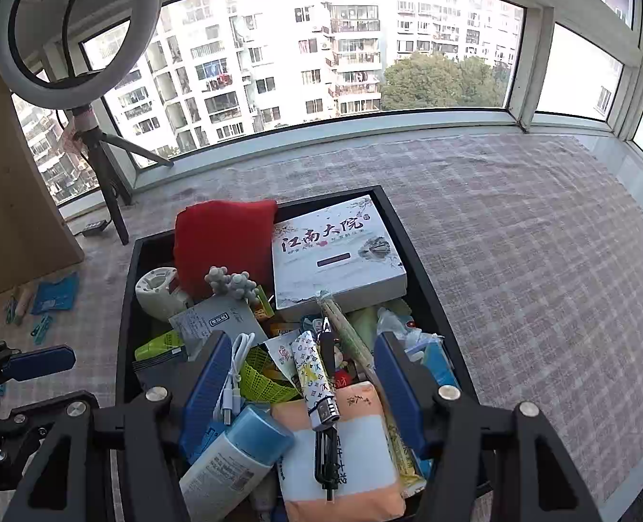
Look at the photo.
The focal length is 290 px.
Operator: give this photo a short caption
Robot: robot grippers over a cluttered tray by the windows
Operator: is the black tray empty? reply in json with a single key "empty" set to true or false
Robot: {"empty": false}
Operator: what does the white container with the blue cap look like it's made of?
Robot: plastic
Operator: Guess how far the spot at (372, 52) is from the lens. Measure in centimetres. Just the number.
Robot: 41.6
